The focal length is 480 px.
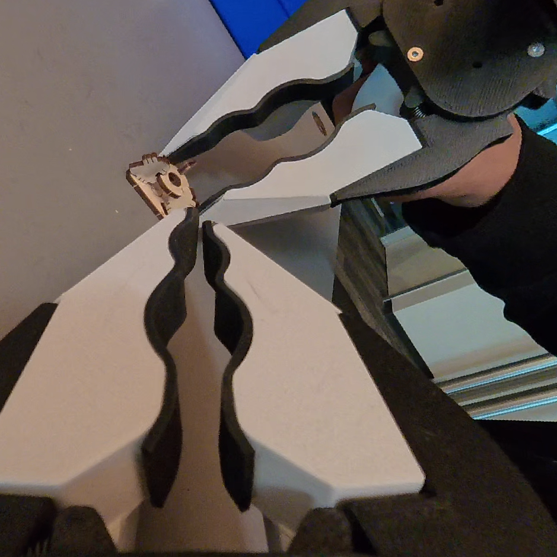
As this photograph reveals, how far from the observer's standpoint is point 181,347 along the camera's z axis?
0.19 meters

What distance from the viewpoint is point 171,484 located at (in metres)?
0.15

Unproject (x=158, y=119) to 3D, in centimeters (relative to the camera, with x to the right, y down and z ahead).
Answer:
(-6.6, -8.5, 24.7)

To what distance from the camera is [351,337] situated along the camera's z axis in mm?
92

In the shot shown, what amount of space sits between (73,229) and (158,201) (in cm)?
5.7

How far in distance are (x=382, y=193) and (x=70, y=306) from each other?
0.14 meters

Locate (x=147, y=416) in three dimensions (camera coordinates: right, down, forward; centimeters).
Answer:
(-2.1, 2.1, 7.2)

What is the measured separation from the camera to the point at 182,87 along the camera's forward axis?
0.29 meters

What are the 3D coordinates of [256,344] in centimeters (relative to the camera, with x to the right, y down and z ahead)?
(-0.5, 1.2, 8.8)

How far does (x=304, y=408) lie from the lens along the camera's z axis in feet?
0.25

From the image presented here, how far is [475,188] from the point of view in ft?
0.82

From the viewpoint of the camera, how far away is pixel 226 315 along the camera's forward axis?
10.4 cm

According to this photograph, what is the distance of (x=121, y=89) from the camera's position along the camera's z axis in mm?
226

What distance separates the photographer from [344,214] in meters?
3.72
